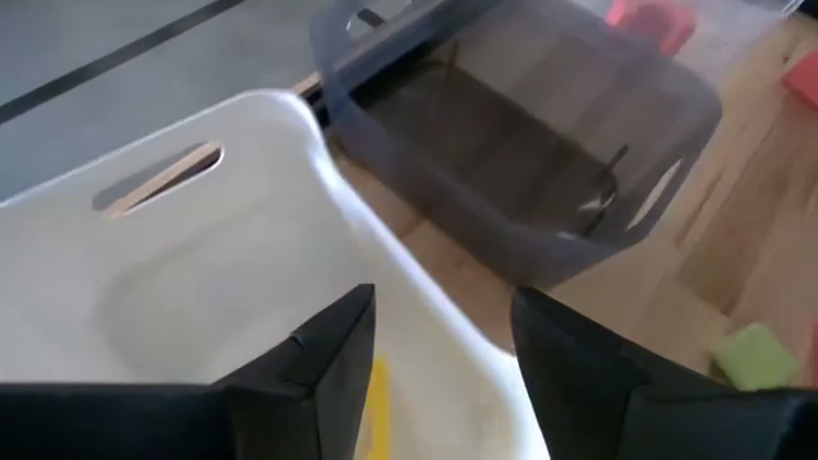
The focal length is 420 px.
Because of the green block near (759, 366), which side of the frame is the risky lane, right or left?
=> Right.
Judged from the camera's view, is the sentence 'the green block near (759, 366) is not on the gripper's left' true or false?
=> True.
